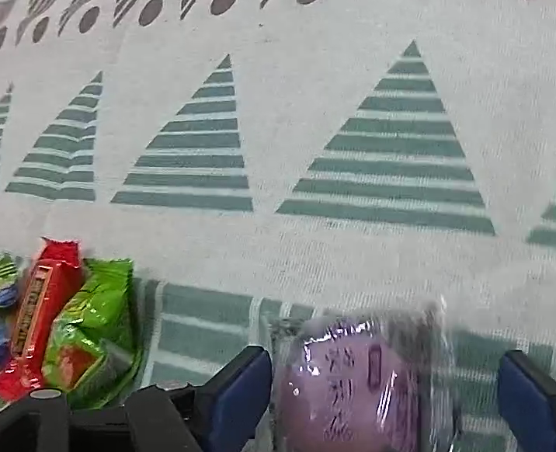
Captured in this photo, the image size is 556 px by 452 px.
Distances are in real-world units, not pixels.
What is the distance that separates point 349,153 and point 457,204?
4.3 centimetres

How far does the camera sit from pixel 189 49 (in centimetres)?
26.0

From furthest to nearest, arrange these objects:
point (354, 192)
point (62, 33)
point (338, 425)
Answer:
point (62, 33) > point (354, 192) > point (338, 425)

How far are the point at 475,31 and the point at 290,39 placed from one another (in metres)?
0.077

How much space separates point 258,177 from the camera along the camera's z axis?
8.26 inches

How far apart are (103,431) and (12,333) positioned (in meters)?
0.159

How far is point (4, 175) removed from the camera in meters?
0.287

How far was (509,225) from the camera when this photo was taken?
0.540 feet

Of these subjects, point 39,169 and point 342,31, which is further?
point 39,169

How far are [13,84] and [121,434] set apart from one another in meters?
0.292

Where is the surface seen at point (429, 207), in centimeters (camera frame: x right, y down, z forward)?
(4.7, -0.6, 17.7)

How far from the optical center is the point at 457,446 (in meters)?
0.147

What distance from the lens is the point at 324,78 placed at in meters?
0.216

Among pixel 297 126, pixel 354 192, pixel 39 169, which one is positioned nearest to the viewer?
pixel 354 192

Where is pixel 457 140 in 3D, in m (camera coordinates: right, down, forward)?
(0.058, -0.028, 0.182)

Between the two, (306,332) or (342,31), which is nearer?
(306,332)

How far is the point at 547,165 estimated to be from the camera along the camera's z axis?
167 millimetres

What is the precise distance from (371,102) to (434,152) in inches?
1.29

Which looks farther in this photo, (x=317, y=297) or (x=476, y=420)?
(x=317, y=297)

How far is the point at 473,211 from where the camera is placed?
17.0 cm

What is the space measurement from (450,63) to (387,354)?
108mm

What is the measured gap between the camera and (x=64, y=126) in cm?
27.8

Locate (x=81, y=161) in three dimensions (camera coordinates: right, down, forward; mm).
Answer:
(-93, -29, 261)
